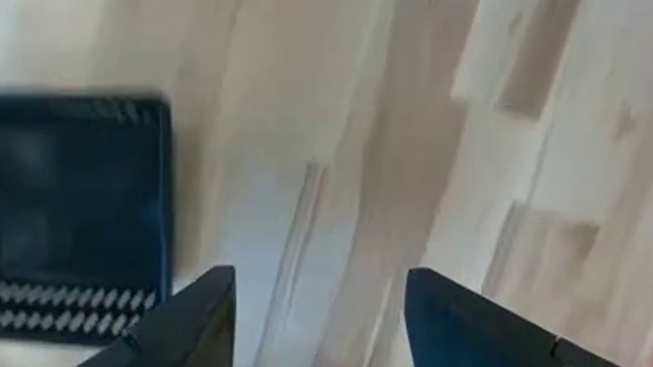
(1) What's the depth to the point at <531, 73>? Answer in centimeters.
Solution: Roughly 27.3 cm.
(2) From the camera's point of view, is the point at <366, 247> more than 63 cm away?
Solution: Nope
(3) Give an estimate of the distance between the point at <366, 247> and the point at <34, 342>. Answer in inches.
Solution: My estimate is 6.5 in.
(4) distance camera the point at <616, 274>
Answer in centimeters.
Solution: Around 28.1 cm.
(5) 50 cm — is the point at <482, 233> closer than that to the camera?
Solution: Yep
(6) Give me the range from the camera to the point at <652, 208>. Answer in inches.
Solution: Around 10.9 in.
